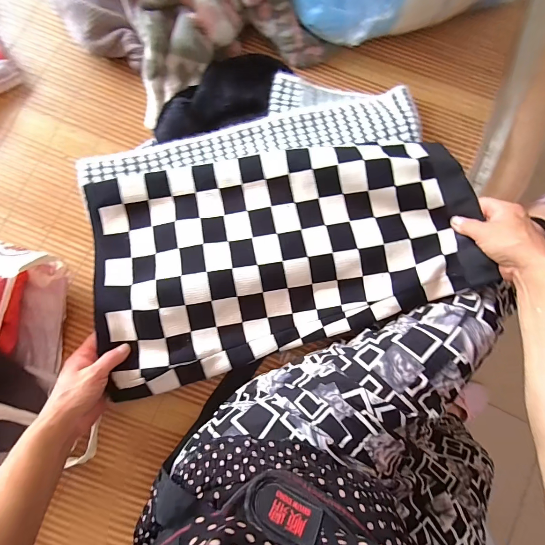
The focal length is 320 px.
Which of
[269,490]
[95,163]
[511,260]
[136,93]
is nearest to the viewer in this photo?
[269,490]

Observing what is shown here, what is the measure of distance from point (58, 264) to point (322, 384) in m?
0.377

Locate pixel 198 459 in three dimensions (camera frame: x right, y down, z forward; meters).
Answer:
(-0.076, 0.192, 0.328)

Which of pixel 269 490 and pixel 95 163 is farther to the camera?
pixel 95 163

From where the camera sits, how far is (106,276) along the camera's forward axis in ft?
1.360

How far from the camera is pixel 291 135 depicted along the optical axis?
0.475m

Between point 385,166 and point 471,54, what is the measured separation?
34.3 cm

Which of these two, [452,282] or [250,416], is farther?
[452,282]

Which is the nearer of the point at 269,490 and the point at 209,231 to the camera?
the point at 269,490

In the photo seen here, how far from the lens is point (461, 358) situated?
35.5 centimetres

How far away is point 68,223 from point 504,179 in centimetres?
68.3

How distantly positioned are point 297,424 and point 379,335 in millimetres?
146

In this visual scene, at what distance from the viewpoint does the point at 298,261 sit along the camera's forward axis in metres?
0.421

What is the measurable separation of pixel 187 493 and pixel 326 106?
527mm

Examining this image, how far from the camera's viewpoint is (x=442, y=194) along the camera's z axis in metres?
0.401

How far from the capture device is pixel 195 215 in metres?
0.440

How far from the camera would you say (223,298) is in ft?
1.375

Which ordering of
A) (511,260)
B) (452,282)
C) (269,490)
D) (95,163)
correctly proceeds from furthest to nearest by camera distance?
(95,163)
(452,282)
(511,260)
(269,490)

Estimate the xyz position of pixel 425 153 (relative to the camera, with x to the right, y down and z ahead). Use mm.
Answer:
(199, -155, 415)

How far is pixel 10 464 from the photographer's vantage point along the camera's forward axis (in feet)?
0.946

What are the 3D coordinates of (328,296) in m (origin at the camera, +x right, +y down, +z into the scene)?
(0.077, 0.033, 0.436)

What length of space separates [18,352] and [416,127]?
64.1cm

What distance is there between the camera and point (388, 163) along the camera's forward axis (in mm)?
403
